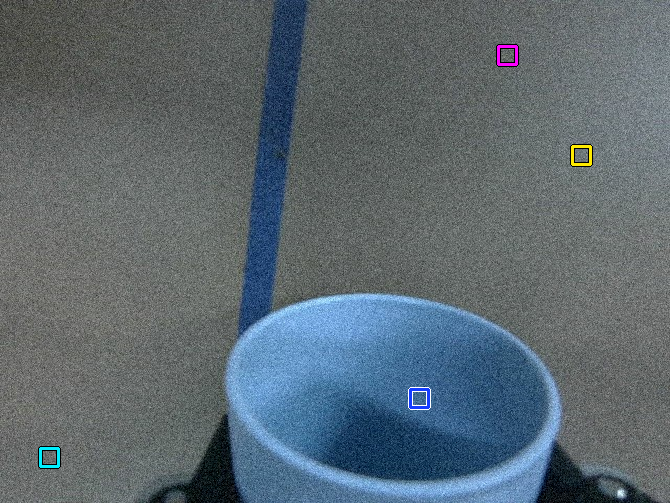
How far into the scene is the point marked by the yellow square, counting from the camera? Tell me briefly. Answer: It's 16.5 centimetres away.
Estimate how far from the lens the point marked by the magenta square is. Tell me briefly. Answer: Somewhere near 15.9 centimetres.
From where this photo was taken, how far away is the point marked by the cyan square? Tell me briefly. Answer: I'd estimate 17.1 centimetres.
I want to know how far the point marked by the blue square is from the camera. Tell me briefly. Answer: It's 15.6 centimetres away.
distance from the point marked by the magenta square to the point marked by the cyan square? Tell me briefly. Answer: Somewhere around 20.9 centimetres.
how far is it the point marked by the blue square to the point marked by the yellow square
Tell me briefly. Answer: Looks like 9.8 centimetres.
